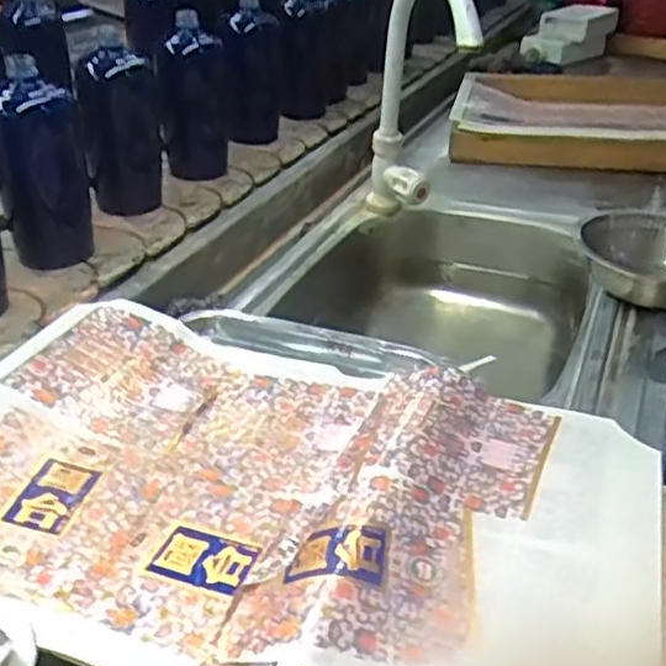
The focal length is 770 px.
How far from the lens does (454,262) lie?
3.350ft

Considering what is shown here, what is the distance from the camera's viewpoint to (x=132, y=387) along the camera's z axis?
2.043 ft

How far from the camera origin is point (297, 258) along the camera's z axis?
0.87 m

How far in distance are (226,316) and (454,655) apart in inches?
14.83

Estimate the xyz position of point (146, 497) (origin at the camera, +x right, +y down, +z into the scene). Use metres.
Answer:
(-0.126, 0.111, 0.522)

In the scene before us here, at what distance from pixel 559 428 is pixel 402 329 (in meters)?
0.48

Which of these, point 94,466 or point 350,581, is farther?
point 94,466

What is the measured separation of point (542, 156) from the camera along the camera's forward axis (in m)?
1.15

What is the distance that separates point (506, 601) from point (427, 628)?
0.167 ft

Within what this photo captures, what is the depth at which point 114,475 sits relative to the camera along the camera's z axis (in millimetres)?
537

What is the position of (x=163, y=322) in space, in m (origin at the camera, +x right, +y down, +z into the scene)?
(-0.148, -0.009, 0.682)

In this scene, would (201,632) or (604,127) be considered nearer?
(201,632)

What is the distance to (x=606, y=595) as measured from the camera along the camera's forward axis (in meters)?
0.44

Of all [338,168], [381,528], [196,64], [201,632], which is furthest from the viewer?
[338,168]

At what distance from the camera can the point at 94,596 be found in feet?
1.47

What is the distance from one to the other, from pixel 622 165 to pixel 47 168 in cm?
79.1

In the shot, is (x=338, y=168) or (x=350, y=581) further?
(x=338, y=168)

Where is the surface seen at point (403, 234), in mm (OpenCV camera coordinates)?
(92, -127, 1005)

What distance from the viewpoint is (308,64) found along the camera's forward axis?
1.28 meters

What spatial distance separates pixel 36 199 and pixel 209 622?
1.629 feet

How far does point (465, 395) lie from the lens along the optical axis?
59.4cm

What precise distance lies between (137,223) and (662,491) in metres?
0.63

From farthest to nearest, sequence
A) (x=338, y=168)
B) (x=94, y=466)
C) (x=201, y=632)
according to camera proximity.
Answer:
(x=338, y=168)
(x=94, y=466)
(x=201, y=632)
